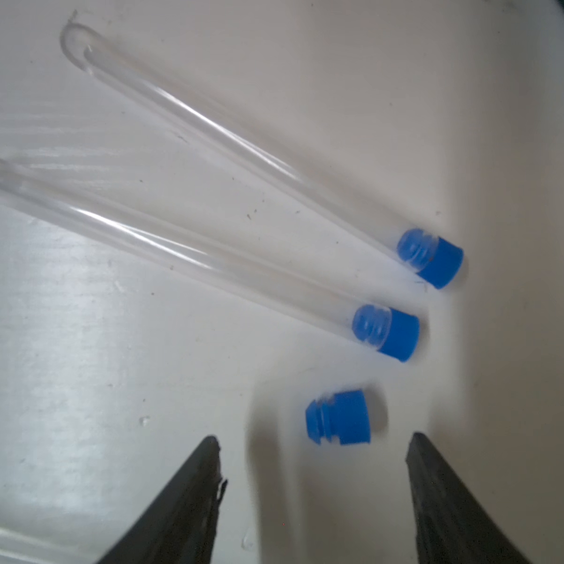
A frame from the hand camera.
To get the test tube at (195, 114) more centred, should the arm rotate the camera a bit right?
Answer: No.
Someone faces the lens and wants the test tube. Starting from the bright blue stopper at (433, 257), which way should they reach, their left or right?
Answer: Right.
